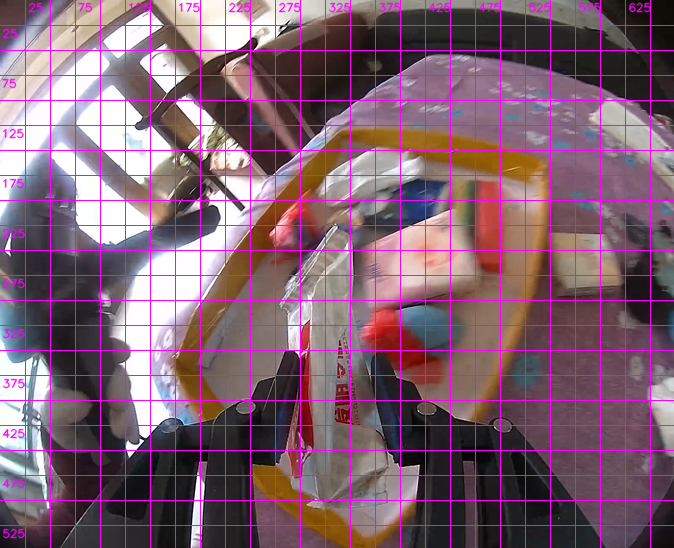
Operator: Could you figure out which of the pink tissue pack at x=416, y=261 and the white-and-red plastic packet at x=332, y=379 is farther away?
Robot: the pink tissue pack
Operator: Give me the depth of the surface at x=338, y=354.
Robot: approximately 10.3 cm
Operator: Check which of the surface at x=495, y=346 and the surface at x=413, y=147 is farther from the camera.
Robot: the surface at x=413, y=147
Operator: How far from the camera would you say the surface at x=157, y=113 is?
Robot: approximately 46.2 cm
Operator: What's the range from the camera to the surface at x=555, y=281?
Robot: approximately 14.2 cm
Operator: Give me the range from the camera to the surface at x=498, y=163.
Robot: approximately 17.6 cm
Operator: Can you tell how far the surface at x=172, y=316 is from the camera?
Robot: approximately 28.8 cm
